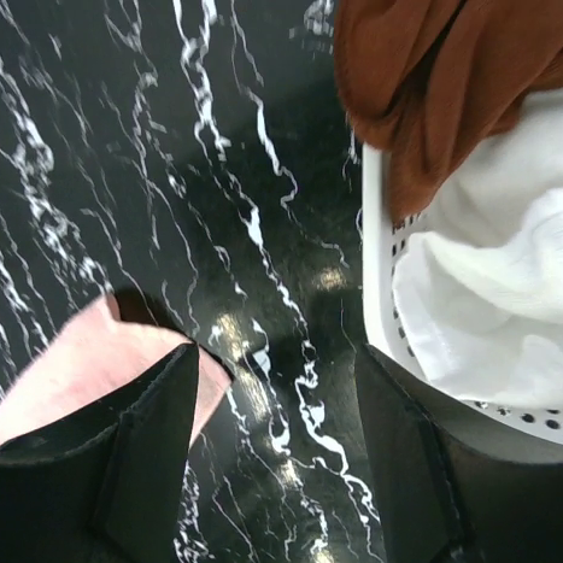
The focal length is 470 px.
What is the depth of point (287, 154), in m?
0.338
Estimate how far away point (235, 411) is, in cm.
42.0
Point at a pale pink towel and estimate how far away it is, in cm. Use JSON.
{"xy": [98, 352], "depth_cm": 46.3}
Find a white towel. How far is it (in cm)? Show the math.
Pixel: (529, 288)
Edge pixels: (527, 98), (527, 406)
Size in pixels = 406 - 98 = 308 px
Actual size ~ 15.1 cm
Depth = focal length * actual size / size in pixels = 470 * 15.1 / 308 = 23.0 cm
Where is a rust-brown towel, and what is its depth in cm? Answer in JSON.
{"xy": [435, 75], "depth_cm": 20.4}
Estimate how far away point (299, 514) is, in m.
0.418
